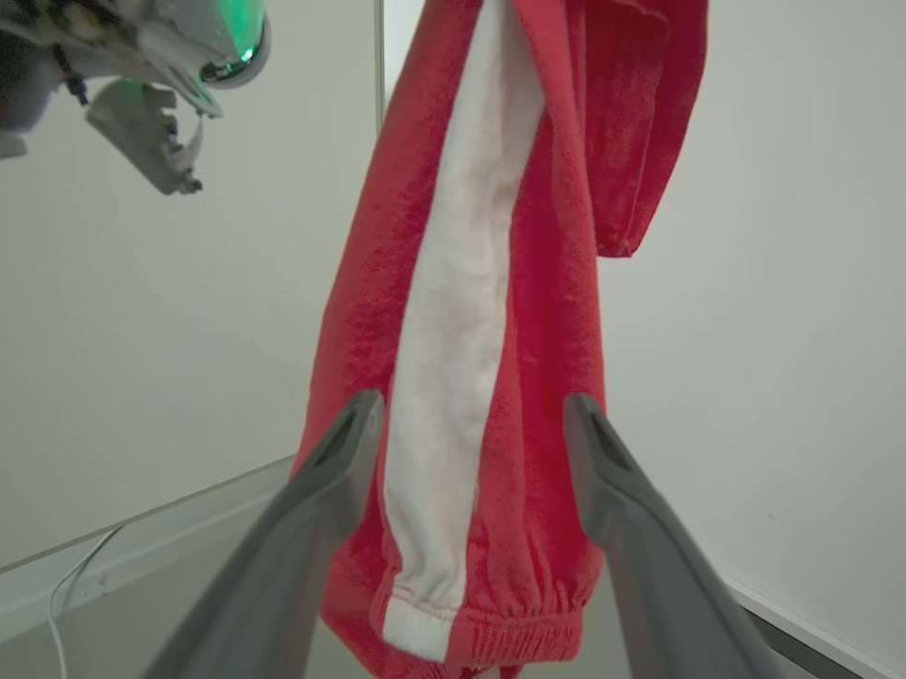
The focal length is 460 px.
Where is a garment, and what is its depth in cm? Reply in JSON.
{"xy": [528, 147], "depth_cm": 12.5}
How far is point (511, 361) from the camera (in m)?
0.13
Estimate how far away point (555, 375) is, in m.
0.13
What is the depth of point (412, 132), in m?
0.12
